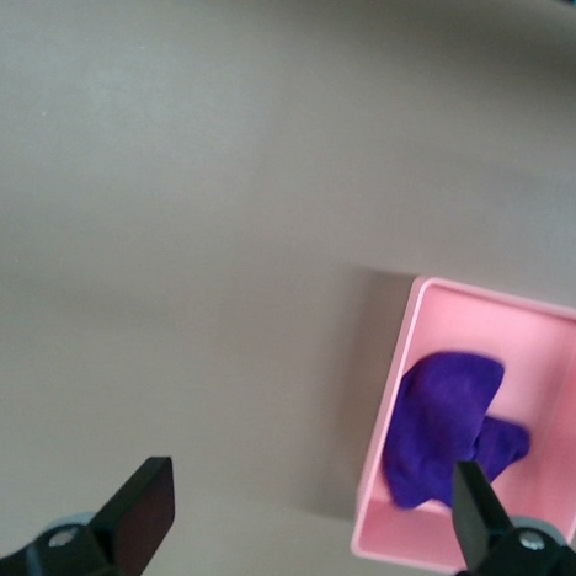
Is the cloth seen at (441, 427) less than 700 mm from where the fingers end?
=> yep
